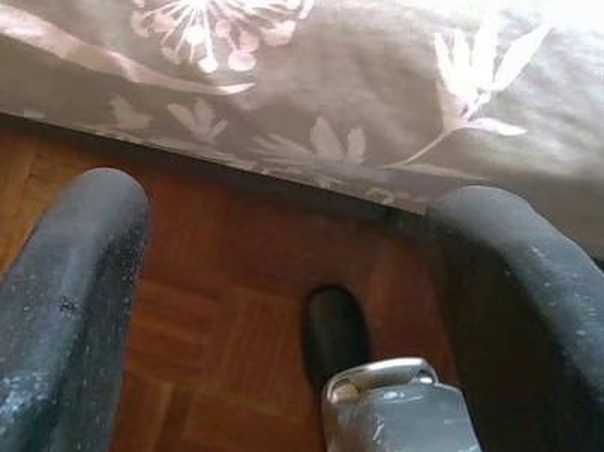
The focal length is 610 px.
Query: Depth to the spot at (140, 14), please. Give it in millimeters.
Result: 269 mm
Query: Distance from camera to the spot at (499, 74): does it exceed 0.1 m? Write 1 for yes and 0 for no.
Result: 1
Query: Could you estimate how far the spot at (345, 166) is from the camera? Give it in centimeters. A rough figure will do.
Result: 32 cm
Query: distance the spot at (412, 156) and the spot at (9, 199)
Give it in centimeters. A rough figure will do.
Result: 57 cm
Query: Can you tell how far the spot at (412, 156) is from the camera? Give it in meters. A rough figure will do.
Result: 0.30 m
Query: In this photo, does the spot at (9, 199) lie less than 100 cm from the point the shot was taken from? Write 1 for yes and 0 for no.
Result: 1
